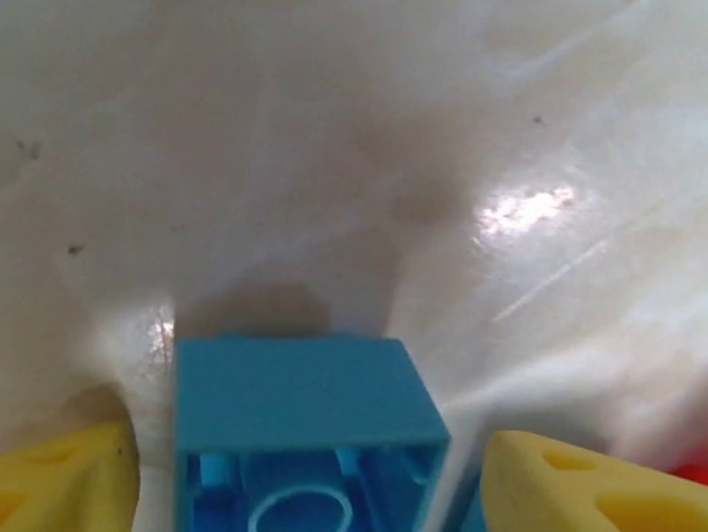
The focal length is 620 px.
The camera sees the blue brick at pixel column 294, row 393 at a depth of 0.075 m.
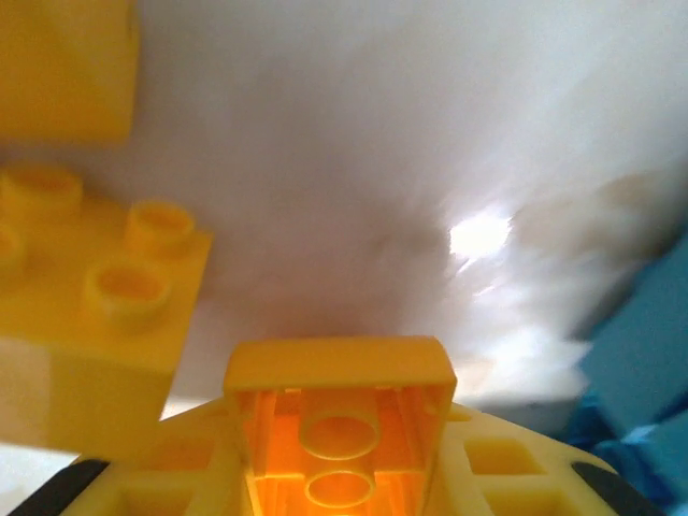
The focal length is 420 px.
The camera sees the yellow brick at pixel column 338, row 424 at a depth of 0.073 m.
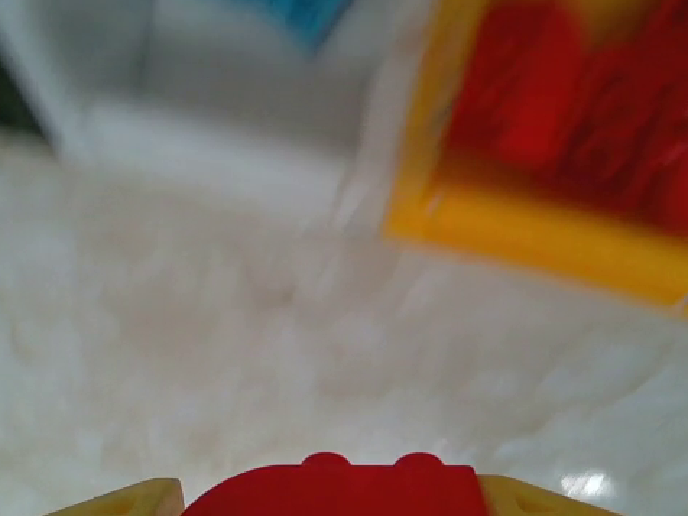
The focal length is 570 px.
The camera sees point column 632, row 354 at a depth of 0.231 m.
